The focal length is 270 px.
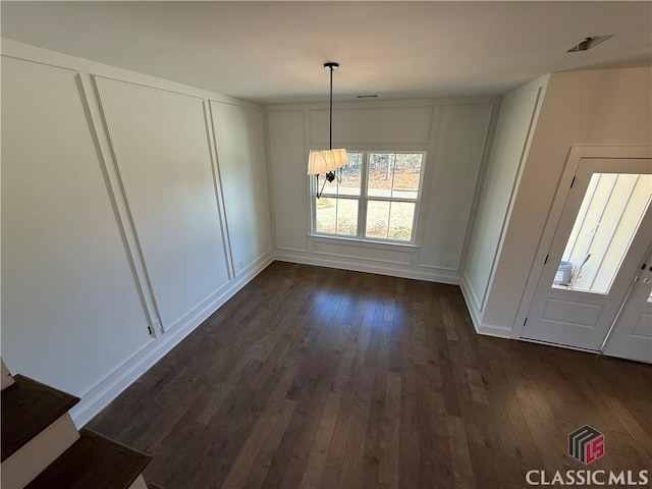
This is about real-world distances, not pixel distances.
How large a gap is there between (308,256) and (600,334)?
12.2 feet

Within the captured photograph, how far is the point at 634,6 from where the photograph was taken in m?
1.06

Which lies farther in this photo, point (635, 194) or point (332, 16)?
point (635, 194)

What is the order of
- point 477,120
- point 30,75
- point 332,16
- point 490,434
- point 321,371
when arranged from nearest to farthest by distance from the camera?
point 332,16
point 30,75
point 490,434
point 321,371
point 477,120

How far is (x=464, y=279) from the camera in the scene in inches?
153

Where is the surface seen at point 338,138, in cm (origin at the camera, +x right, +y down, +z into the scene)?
(18, -152, 381)

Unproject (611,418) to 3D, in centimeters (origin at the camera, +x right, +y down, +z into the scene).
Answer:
(227, 138, 212)

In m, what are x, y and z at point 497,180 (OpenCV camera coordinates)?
(1.93, -0.71, 3.00)

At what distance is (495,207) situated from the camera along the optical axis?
2.97 metres

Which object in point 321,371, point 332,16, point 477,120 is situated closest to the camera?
point 332,16

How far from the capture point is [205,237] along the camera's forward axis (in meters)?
3.13

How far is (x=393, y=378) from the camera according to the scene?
98.0 inches

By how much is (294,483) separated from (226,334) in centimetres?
167

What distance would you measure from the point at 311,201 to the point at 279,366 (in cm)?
256

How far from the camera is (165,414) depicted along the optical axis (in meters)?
2.15

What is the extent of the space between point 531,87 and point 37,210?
3.88 meters

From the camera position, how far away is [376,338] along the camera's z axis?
2.98m

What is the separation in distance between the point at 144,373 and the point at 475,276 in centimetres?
383

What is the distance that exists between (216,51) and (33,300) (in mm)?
1936

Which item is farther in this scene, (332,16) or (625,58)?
(625,58)

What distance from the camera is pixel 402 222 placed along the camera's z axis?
13.4ft

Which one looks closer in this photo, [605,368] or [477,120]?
[605,368]

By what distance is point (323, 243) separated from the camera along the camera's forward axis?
453 cm
